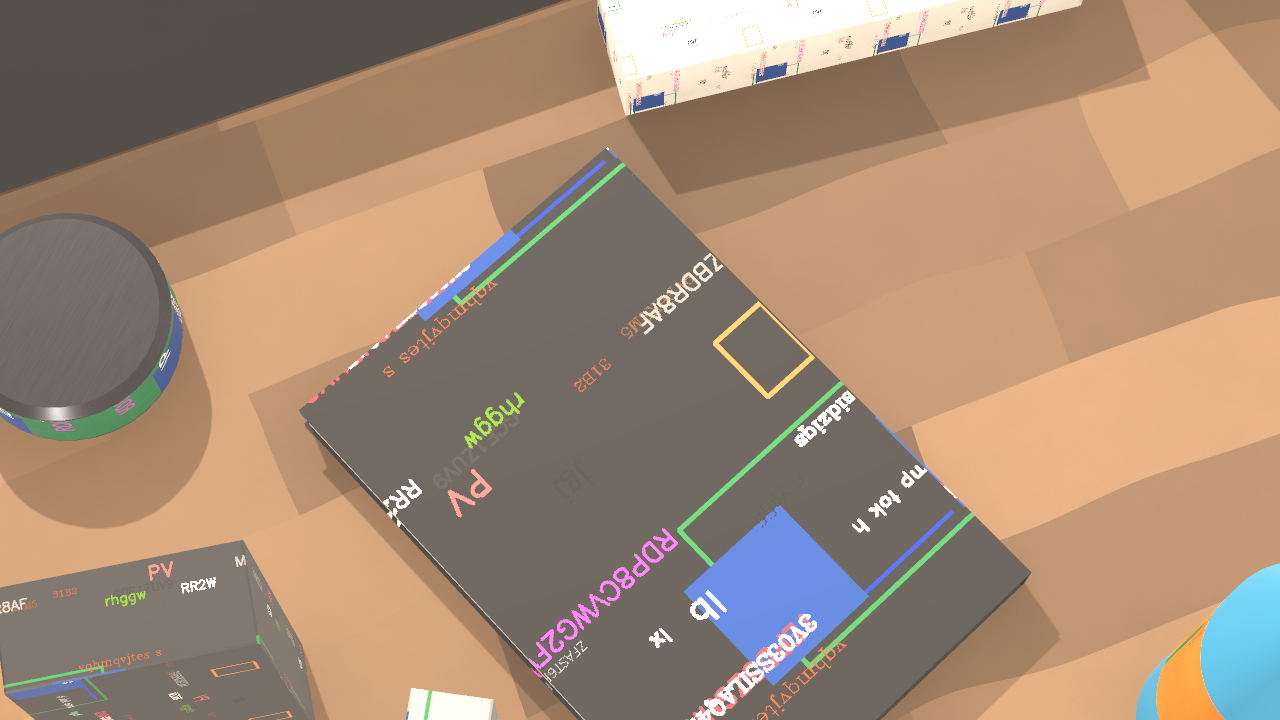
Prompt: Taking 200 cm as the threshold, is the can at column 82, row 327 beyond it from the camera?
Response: No.

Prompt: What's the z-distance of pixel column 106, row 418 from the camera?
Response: 99.9 cm.

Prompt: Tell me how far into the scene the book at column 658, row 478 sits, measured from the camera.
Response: 99.6 cm.

